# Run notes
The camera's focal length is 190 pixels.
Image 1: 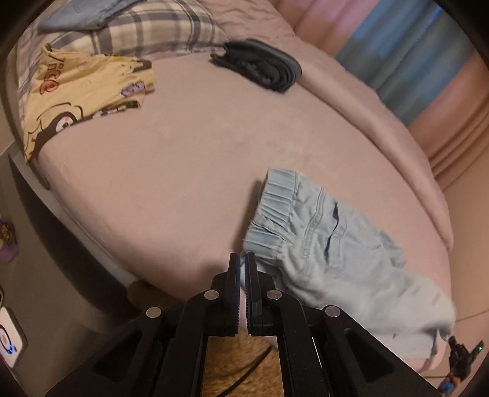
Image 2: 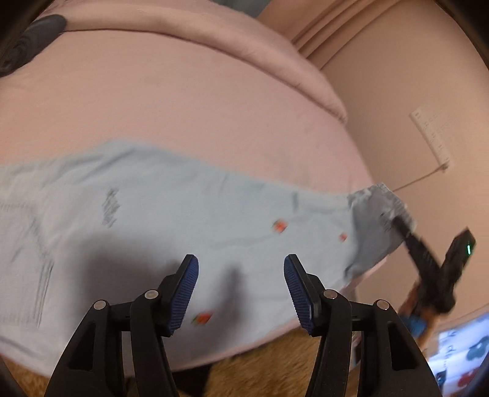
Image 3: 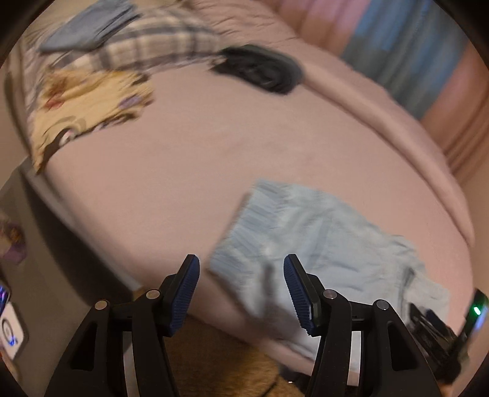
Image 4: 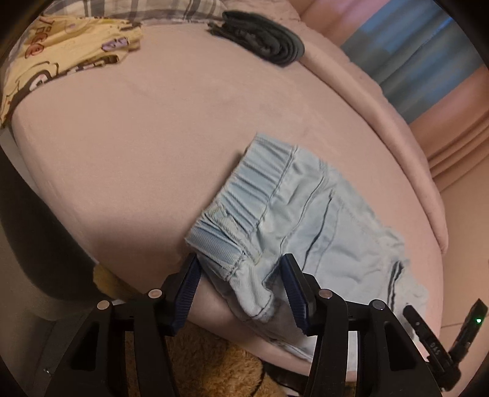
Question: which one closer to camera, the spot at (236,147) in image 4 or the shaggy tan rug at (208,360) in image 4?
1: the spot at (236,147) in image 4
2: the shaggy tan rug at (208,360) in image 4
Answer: 2

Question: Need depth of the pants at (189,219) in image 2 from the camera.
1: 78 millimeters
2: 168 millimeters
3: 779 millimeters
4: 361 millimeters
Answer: 2

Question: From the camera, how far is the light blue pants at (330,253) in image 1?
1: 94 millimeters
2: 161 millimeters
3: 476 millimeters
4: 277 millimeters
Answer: 2

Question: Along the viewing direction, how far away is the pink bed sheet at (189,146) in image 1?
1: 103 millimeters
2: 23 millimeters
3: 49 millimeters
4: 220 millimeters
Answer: 4

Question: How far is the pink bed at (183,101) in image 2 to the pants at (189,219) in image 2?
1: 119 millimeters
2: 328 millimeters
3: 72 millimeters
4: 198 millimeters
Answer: 4

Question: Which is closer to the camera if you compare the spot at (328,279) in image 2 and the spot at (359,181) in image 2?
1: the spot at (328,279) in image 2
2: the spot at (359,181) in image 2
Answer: 1

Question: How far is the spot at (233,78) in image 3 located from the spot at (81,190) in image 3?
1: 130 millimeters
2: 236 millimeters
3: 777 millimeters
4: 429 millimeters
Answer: 4

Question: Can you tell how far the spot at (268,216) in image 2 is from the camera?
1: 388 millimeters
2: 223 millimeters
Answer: 2

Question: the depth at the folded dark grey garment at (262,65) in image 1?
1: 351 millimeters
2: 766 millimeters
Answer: 1

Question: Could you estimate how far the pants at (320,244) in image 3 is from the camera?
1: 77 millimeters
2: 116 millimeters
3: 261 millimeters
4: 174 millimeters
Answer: 4

